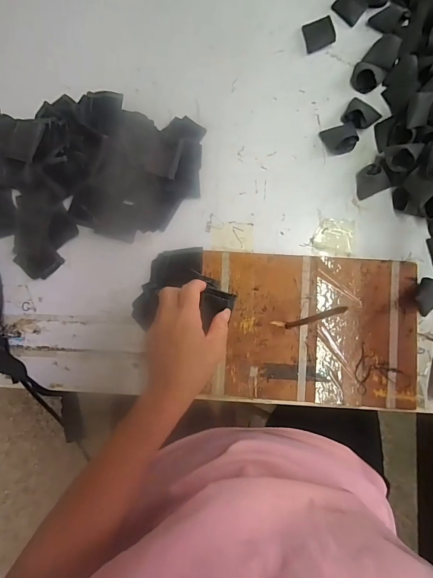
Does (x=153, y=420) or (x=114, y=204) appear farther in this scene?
(x=114, y=204)

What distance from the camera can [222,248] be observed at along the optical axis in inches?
17.51

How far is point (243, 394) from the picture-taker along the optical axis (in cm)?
41.5

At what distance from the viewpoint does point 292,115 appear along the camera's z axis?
464mm

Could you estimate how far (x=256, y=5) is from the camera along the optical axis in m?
0.504

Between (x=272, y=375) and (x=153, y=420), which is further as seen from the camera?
(x=272, y=375)

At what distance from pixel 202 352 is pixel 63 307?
0.739 ft

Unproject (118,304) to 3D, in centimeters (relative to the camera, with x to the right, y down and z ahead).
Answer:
(-12.9, 2.1, 44.8)

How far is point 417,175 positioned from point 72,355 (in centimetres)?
48.1

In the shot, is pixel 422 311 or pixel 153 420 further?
pixel 422 311

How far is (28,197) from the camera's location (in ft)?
1.484

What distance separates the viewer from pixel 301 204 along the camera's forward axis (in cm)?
44.8

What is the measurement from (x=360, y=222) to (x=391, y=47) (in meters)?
0.235

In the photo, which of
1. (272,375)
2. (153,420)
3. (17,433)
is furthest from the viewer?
(17,433)

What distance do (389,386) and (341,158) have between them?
0.965 ft

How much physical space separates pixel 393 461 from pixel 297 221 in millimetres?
1066

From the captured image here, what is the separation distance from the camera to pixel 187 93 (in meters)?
0.476

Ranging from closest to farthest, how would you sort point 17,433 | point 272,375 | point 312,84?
point 272,375 → point 312,84 → point 17,433

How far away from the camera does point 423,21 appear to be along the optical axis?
0.453 m

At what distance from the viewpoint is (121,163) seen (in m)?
0.448

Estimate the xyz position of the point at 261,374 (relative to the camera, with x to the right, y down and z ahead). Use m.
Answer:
(0.055, 0.104, 0.416)

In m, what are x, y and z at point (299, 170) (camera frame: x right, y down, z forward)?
(0.111, -0.157, 0.453)

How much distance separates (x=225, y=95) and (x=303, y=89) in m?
0.107
